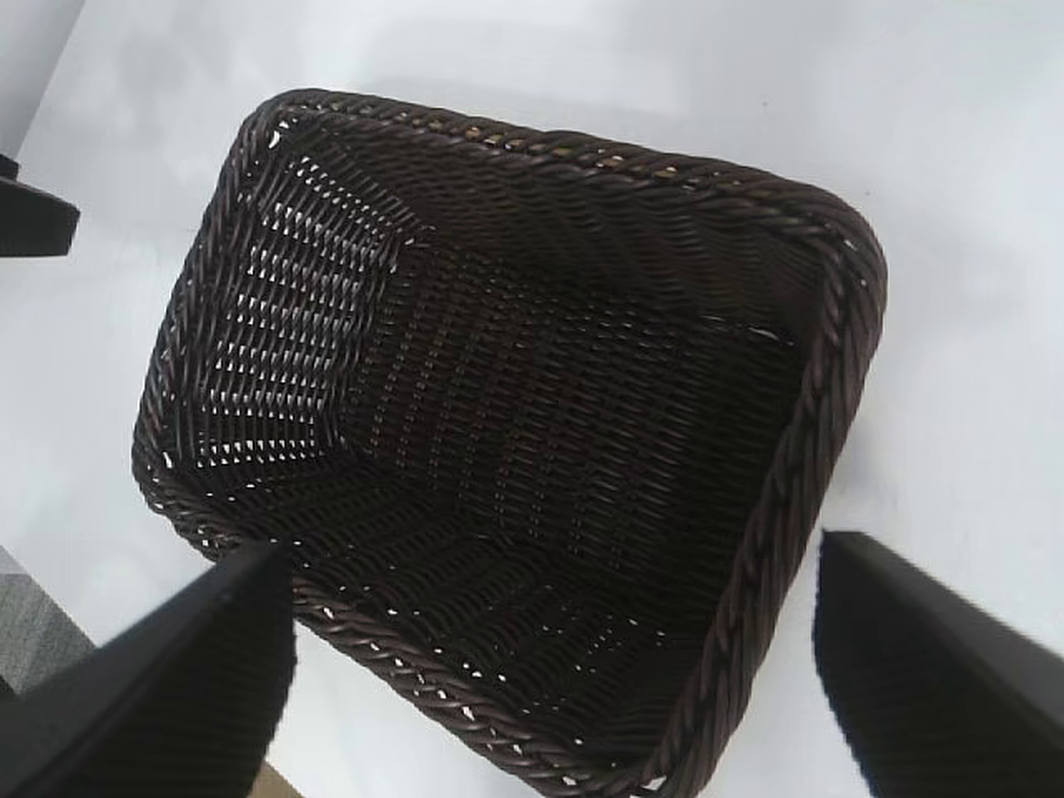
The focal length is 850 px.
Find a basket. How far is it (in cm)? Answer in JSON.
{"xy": [526, 381], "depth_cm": 37.8}
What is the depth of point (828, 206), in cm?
22.8
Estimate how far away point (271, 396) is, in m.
0.412
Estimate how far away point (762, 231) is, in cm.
24.5
